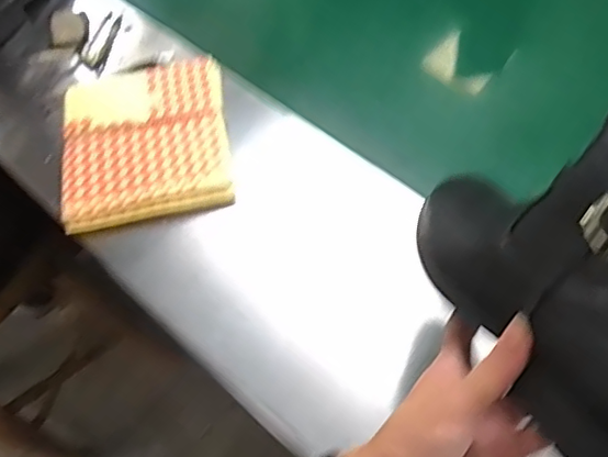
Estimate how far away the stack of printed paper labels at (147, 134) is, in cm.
63.9
